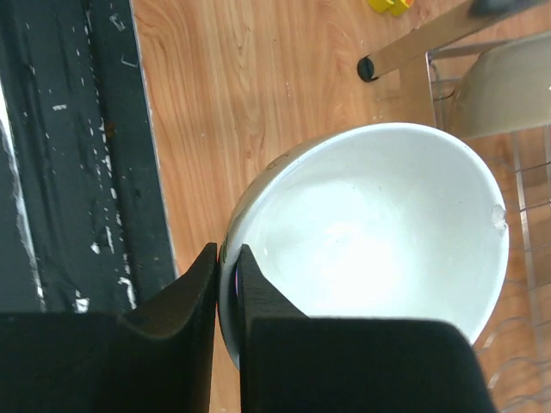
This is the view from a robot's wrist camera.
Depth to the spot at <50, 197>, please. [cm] 25cm
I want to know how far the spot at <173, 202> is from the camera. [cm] 28cm
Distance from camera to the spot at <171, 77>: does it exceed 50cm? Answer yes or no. no
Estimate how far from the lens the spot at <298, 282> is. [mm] 180mm
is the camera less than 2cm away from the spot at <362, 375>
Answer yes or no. no
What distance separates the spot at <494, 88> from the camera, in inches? 11in
